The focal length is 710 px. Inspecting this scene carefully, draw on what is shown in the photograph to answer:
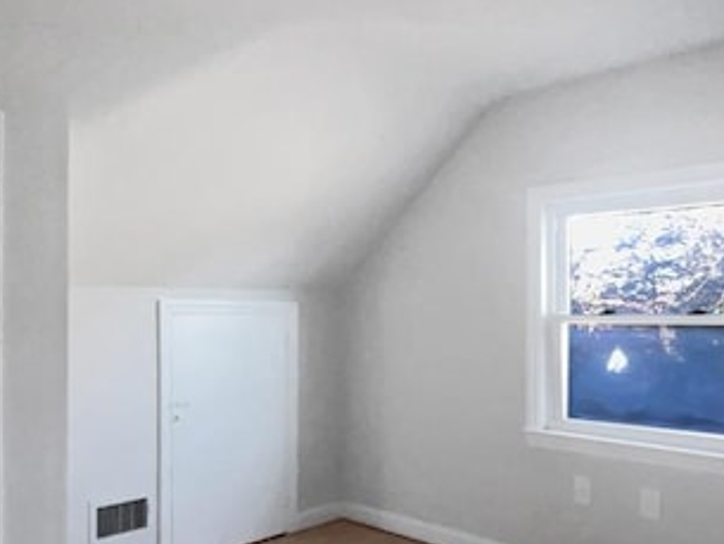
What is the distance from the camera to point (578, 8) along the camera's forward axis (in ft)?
8.84

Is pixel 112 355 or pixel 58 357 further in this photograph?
pixel 112 355

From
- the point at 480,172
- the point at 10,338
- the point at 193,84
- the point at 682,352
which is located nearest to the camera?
the point at 10,338

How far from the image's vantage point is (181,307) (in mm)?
3712

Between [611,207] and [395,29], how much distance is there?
55.4 inches

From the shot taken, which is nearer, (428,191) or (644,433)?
(644,433)

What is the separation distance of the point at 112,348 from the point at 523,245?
211 centimetres

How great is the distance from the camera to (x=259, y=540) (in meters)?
3.97

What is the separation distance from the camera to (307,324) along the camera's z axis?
439cm

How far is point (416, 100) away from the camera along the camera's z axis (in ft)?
11.2

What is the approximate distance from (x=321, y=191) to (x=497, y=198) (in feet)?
3.02

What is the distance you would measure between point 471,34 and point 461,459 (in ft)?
7.14

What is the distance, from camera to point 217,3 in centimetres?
232

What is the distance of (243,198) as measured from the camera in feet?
11.0

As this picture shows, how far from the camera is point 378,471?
429cm

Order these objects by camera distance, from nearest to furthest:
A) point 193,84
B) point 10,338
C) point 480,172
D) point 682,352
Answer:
point 10,338 < point 193,84 < point 682,352 < point 480,172

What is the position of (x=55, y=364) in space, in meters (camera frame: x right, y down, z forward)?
(-1.04, 0.32, 2.33)

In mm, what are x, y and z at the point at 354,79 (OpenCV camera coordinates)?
(-38, -757, 3047)

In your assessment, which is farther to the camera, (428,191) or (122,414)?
(428,191)

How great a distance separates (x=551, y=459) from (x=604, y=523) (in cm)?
39

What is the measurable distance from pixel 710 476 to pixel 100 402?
277 cm

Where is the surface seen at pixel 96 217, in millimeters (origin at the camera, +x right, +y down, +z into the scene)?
(-1116, -213, 2990)

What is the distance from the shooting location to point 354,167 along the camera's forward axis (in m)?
3.63
